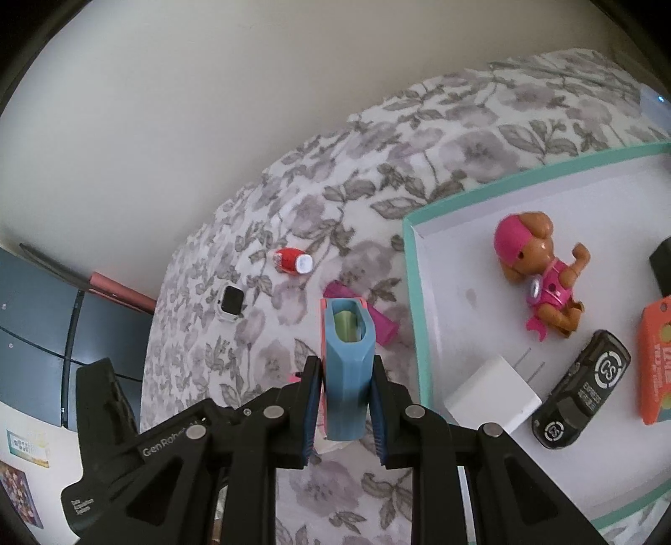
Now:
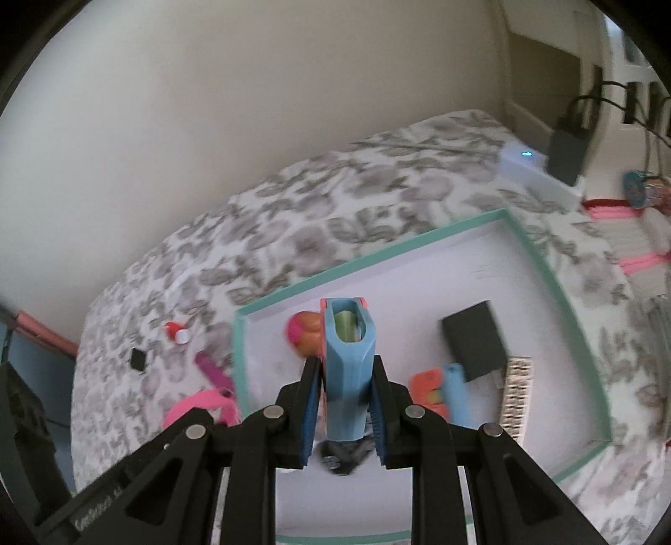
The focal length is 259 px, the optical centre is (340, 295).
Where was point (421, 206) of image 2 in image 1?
[592, 126]
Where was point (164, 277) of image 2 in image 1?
[268, 205]
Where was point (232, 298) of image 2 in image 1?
[380, 212]
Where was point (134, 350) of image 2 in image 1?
[228, 289]
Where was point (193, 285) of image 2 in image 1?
[314, 203]
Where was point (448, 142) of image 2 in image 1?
[585, 73]
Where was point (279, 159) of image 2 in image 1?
[402, 77]
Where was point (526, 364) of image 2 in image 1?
out of view
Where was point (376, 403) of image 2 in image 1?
on the gripper
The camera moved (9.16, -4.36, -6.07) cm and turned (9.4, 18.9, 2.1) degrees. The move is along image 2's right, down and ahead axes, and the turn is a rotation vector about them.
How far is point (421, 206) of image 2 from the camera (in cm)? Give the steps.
Match in image 1: (592, 126)
Lens distortion: too large to triangulate
Depth ≈ 26.5 cm
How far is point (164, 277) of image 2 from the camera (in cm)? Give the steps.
Match in image 1: (268, 205)
Lens distortion: too large to triangulate
Depth ≈ 41.1 cm
